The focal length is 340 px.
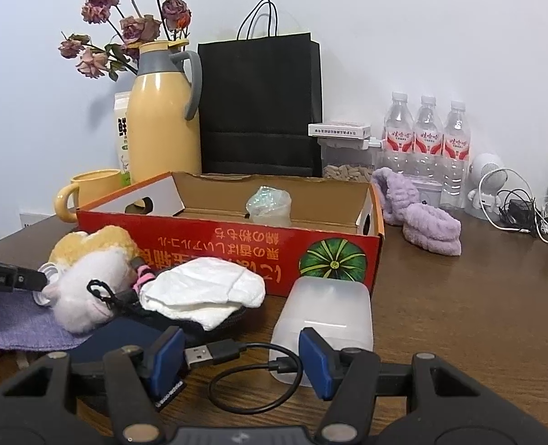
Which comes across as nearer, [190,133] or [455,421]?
[455,421]

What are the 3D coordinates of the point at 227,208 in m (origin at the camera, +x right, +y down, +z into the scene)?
(-0.075, -0.023, 0.544)

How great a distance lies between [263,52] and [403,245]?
44.3 centimetres

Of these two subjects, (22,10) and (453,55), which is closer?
(453,55)

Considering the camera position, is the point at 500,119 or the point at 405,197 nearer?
the point at 405,197

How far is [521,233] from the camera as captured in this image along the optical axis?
52.5 cm

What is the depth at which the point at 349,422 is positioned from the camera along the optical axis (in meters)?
0.058

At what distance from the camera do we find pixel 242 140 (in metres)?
0.669

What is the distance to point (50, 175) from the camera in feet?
3.375

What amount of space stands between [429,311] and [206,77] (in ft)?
2.011

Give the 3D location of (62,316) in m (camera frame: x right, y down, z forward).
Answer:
(-0.162, 0.070, 0.215)

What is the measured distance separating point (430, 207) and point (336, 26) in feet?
1.477

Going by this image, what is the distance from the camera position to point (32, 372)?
6.5 centimetres

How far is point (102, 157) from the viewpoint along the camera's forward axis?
3.045 ft

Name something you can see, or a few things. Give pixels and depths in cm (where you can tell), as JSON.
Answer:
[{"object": "black USB cable", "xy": [241, 374]}, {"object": "table", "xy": [491, 336], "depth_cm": 24.8}, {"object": "purple cloth", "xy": [31, 326], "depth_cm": 20.5}]

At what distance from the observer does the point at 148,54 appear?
1.740ft

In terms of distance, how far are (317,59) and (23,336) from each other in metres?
0.665

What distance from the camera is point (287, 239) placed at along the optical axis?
0.945 feet
